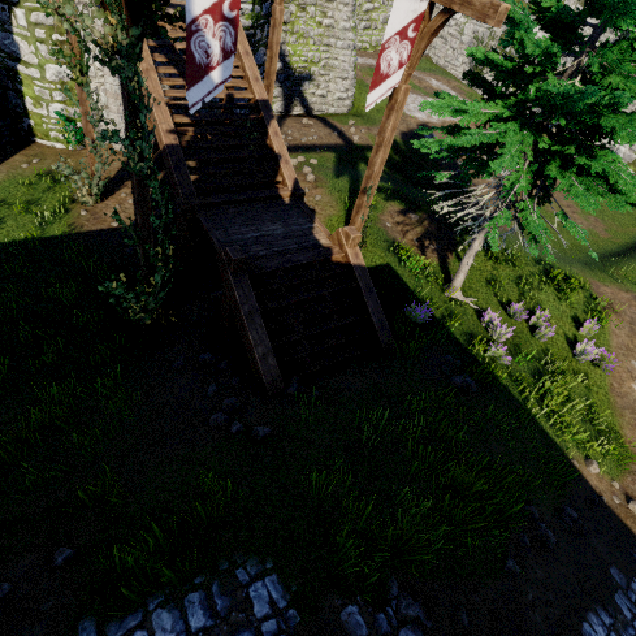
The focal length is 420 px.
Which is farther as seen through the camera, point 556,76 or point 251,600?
point 556,76

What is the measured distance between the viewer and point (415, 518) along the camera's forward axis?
605cm

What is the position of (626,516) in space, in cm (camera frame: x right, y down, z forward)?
(656, 421, 913)

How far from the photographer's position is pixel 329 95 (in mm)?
21540

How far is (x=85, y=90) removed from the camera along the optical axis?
11.0m

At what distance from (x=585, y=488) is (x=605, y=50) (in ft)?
29.3

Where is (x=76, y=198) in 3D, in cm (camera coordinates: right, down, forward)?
(-758, -377, 1278)

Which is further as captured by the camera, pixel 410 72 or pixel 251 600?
pixel 410 72

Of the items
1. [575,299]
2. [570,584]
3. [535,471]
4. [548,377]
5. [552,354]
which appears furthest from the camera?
[575,299]

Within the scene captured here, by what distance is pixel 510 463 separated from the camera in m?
7.98

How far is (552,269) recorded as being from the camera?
14.1 meters

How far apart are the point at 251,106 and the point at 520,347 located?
34.2 ft

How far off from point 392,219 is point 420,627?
12.2 meters

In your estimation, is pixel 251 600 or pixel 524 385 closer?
pixel 251 600

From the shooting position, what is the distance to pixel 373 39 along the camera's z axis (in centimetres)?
2988

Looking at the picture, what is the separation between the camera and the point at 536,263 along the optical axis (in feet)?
48.2

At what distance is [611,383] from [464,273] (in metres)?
5.13

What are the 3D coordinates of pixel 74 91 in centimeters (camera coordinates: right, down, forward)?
(-847, -790, 1408)

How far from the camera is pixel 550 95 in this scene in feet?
27.4

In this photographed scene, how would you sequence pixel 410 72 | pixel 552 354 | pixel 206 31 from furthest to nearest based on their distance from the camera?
1. pixel 552 354
2. pixel 410 72
3. pixel 206 31

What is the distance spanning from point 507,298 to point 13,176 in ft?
54.9

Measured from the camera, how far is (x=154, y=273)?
9.13 m

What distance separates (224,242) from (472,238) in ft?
23.3
